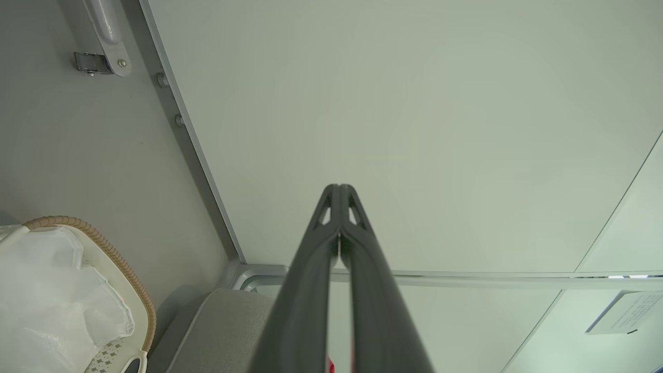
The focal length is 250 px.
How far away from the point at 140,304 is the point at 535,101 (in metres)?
0.849

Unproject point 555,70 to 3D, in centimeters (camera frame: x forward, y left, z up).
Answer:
(48.1, -44.4, 21.4)

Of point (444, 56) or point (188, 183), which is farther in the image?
point (188, 183)

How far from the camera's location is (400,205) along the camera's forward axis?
711 mm

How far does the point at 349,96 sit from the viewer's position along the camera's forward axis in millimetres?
565

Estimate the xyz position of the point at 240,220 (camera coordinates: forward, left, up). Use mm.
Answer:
(798, 294, -135)

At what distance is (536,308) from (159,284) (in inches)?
49.43

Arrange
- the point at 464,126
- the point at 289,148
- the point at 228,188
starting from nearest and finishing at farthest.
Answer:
the point at 464,126 → the point at 289,148 → the point at 228,188

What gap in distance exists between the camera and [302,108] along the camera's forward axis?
0.591 metres

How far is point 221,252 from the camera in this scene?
87.8 centimetres

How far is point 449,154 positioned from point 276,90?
1.441 ft

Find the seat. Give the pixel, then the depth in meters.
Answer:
[217, 331], 0.589 meters

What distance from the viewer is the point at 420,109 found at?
56.1 cm

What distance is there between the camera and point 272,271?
0.918 meters

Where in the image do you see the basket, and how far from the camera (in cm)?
(132,282), 38.8 cm

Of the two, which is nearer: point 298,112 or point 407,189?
point 298,112

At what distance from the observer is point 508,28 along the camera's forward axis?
1.499 feet

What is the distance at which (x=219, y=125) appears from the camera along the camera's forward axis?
0.633 meters

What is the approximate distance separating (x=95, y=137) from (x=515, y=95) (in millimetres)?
849
